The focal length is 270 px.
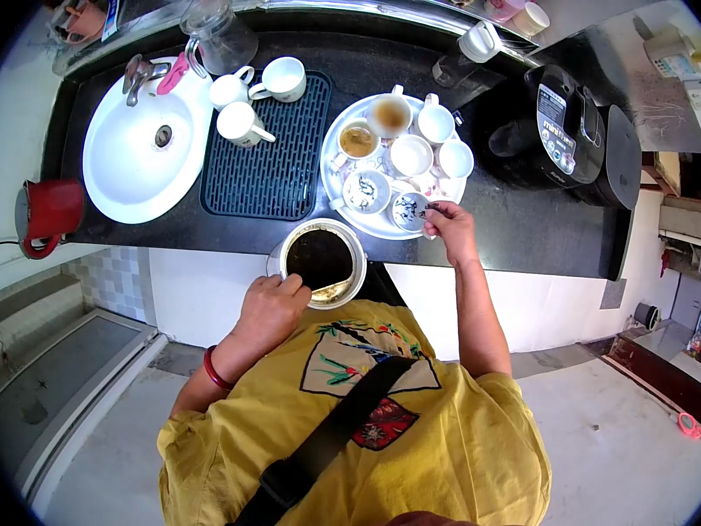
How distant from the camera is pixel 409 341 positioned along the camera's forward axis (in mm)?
368

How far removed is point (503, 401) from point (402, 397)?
0.120 meters

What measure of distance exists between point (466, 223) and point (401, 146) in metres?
0.184

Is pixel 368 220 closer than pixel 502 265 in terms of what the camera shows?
Yes

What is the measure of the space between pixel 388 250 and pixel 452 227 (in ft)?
0.616

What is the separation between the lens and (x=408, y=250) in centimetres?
58.2

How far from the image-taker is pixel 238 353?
311 millimetres

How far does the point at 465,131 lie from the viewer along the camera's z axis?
1.713 feet

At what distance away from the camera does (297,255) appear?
48.4cm

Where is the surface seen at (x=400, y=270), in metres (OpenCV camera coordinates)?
(0.239, 0.038, 1.271)

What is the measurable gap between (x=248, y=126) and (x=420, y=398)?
1.549ft

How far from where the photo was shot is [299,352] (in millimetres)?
284

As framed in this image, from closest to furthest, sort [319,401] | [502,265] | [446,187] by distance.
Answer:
[319,401]
[446,187]
[502,265]

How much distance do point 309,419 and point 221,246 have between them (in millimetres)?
446

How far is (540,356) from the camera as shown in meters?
1.331

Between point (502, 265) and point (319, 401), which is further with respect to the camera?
point (502, 265)

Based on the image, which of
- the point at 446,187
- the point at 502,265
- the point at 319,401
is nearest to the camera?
the point at 319,401

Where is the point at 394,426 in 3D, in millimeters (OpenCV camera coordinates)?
(35, 138, 195)

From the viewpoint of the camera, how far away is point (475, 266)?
396 mm

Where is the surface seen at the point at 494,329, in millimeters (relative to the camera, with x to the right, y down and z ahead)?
(228, 106, 375)

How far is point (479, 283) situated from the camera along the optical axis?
0.390m

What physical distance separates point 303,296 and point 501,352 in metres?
0.318

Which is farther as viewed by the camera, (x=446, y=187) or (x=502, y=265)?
(x=502, y=265)
